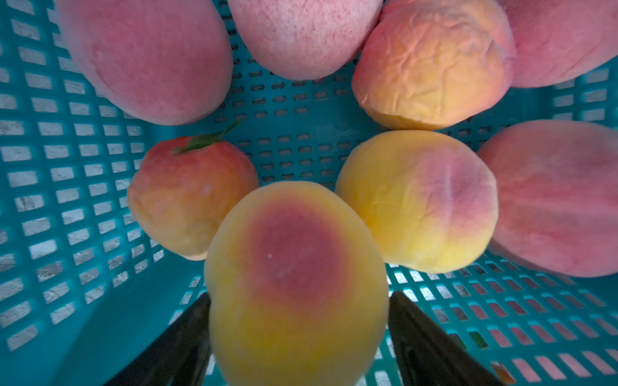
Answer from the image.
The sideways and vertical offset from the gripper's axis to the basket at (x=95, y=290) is 4.8 inches left and 0.8 inches down.
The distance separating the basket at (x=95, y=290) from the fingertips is 4.9 inches.
